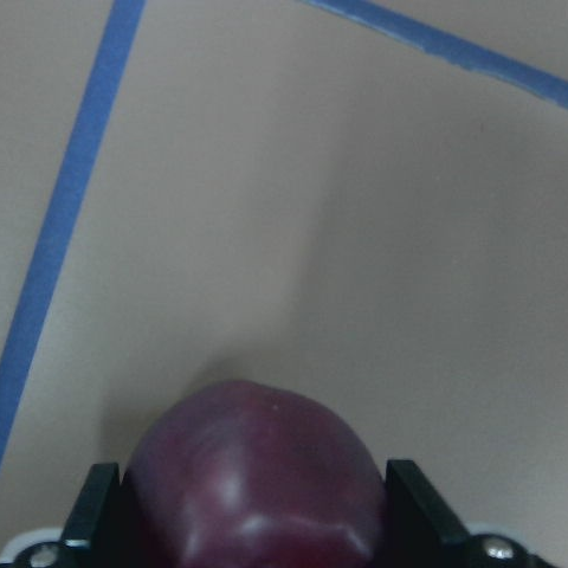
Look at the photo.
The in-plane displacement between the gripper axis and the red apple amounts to 3mm left and 17mm up.
